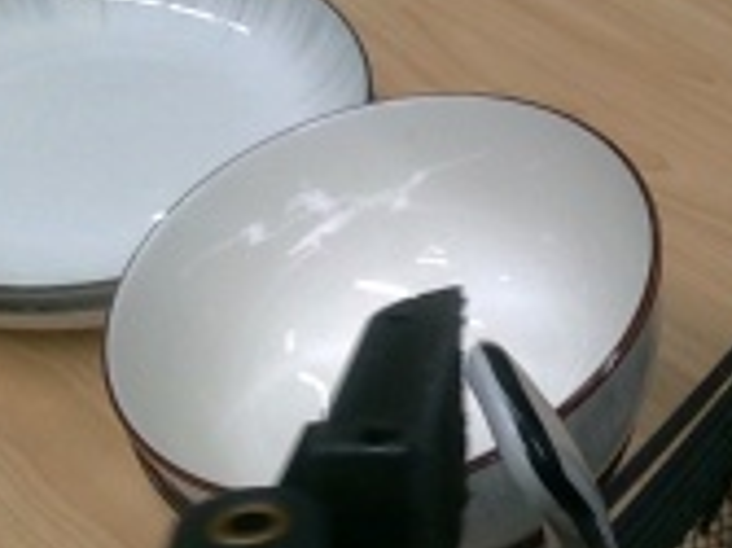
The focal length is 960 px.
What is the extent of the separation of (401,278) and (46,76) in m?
0.191

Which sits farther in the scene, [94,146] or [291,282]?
[94,146]

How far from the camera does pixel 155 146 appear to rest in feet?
1.121

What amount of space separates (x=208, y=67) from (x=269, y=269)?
0.158 meters

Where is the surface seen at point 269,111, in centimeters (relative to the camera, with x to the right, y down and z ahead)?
(-3.2, -5.7, 35.0)

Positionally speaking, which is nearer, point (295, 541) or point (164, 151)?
point (295, 541)

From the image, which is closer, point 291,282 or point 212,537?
point 212,537

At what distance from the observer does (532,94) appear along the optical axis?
1.260ft

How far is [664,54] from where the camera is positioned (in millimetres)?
406

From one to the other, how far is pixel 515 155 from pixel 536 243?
22 mm

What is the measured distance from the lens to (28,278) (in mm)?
294

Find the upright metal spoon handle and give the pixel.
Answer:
(554, 480)

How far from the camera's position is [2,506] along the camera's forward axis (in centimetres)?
26.1

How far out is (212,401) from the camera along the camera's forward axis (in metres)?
0.214

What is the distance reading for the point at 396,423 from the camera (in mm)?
75

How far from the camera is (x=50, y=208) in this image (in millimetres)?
321

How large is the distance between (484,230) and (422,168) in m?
0.022

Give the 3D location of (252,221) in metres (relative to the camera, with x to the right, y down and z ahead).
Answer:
(-0.026, -0.012, 0.232)
